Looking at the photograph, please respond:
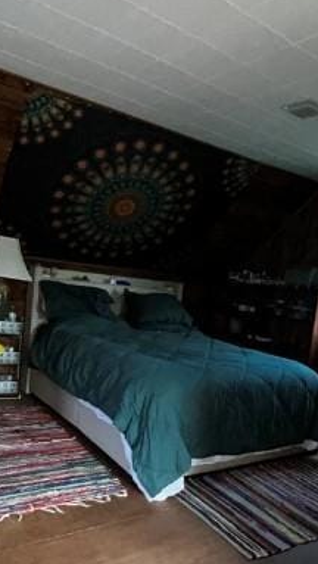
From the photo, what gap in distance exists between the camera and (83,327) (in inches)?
152

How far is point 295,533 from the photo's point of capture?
7.42 ft

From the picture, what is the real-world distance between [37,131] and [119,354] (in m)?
1.62

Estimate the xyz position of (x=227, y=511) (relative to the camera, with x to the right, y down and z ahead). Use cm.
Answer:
(38, 129, 241)

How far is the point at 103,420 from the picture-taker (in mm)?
2911

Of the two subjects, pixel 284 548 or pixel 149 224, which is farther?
pixel 149 224

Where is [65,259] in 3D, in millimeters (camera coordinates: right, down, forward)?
(-912, -172, 4659)

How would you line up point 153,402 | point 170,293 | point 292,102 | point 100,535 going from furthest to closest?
point 170,293, point 292,102, point 153,402, point 100,535

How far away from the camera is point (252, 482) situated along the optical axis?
9.29 feet

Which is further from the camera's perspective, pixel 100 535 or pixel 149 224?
pixel 149 224

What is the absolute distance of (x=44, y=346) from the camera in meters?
3.93

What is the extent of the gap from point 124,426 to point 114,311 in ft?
7.40

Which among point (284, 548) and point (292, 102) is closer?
point (284, 548)

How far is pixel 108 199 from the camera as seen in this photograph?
4.11m

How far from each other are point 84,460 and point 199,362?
995 millimetres

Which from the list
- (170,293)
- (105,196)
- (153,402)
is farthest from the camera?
(170,293)

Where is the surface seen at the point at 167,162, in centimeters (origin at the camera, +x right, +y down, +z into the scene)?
(7, -92, 398)

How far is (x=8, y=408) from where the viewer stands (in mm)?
3771

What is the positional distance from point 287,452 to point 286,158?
2.42 m

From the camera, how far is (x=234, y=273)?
5.24 metres

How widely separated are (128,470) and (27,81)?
246cm

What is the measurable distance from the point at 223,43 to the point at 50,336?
2.50 m

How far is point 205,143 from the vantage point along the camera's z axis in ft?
12.8
